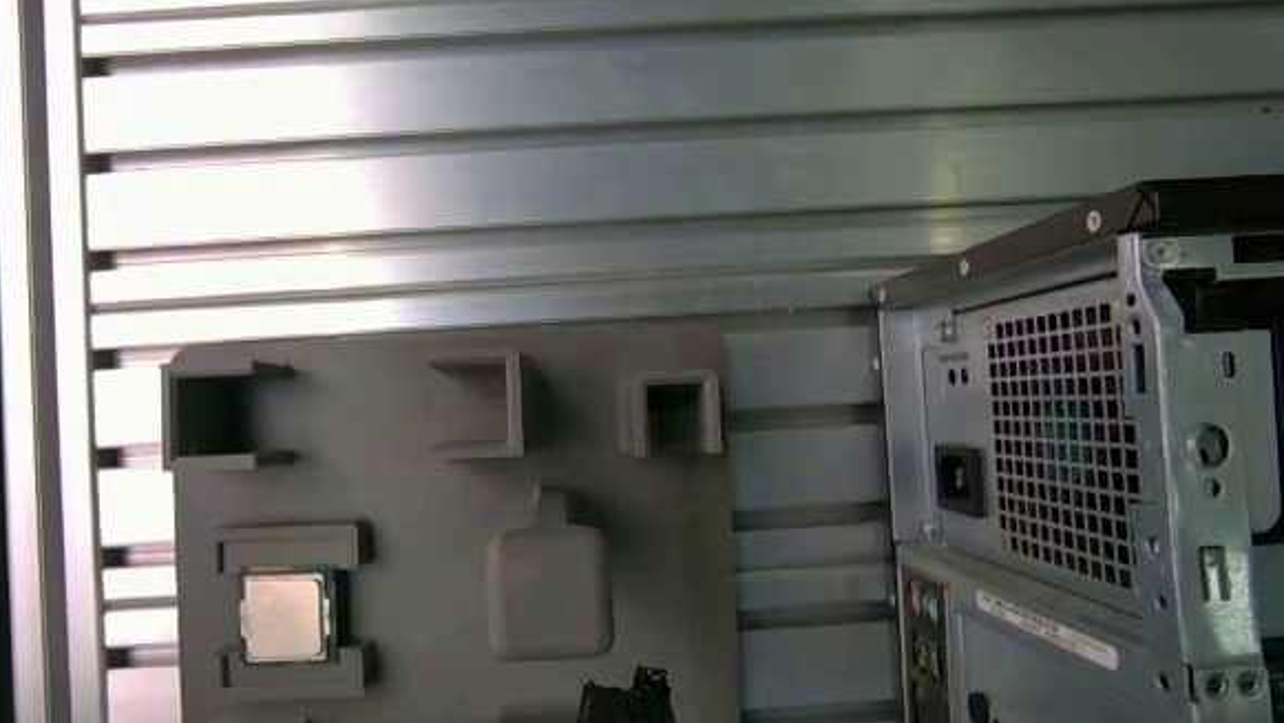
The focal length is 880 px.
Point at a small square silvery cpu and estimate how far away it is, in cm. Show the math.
Position in the image: (283, 611)
Endpoints: (239, 617), (330, 617)
Span in pixels = 330 - 239 = 91 px
Physical span ~ 3.4 cm
Distance = focal length * physical span / span in pixels = 880 * 3.4 / 91 = 32.9 cm
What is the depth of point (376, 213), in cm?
35.4
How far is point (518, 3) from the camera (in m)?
0.36
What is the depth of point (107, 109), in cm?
35.4
